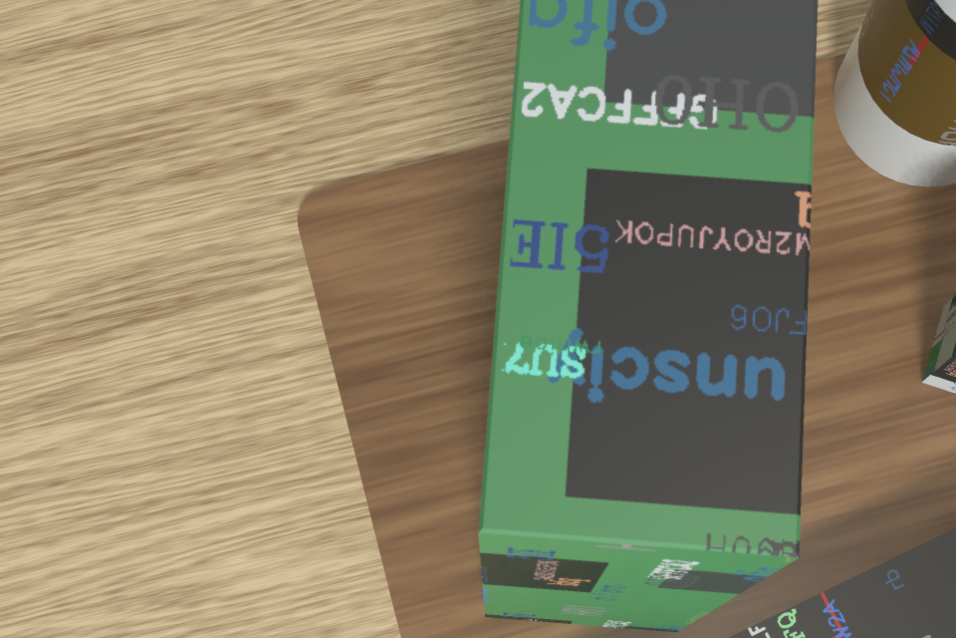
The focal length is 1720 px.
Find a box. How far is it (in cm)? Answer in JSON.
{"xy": [649, 310], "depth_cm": 33.0}
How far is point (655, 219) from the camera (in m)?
0.334
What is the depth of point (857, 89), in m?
0.543
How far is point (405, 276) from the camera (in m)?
0.563
